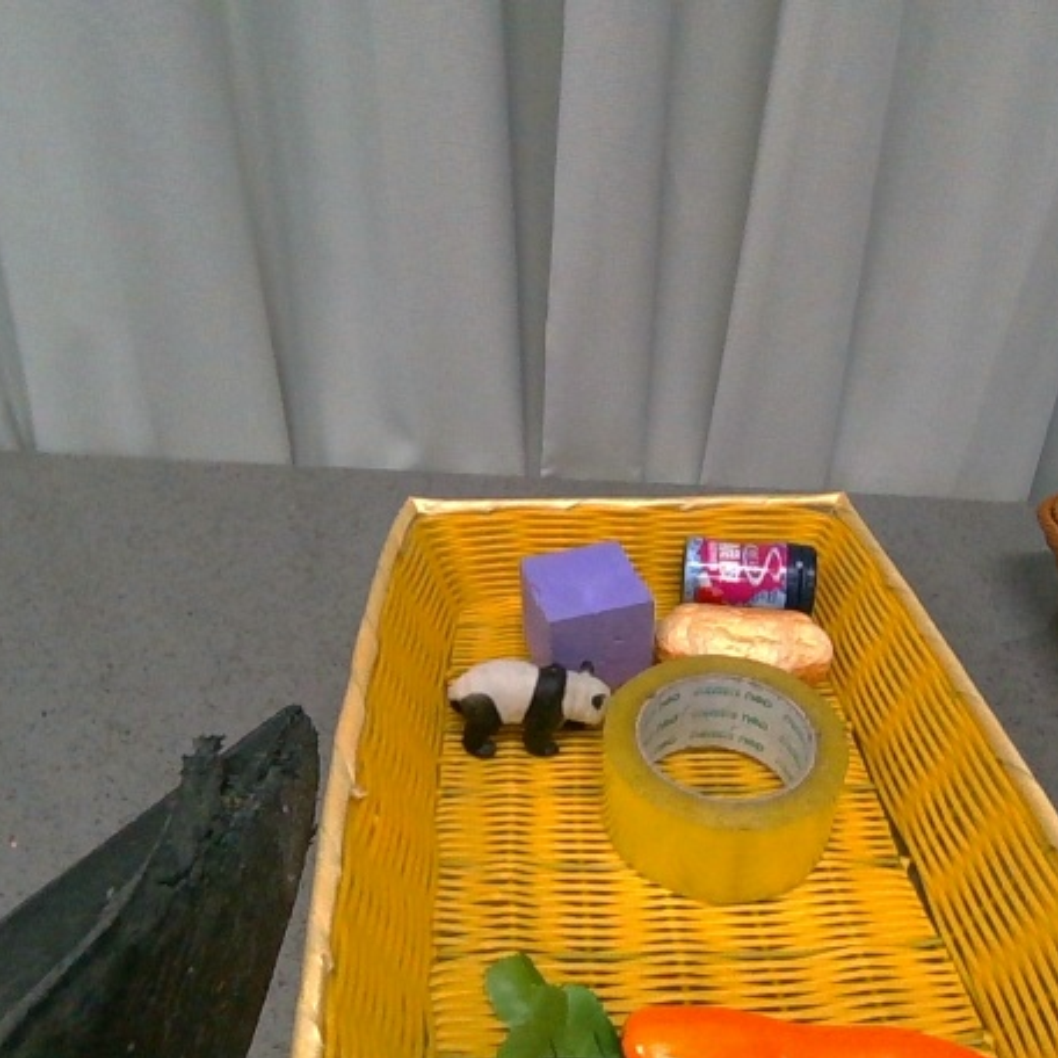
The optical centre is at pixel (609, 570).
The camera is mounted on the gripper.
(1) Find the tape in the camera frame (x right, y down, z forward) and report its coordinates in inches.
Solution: (1.7, 4.5, 15.0)
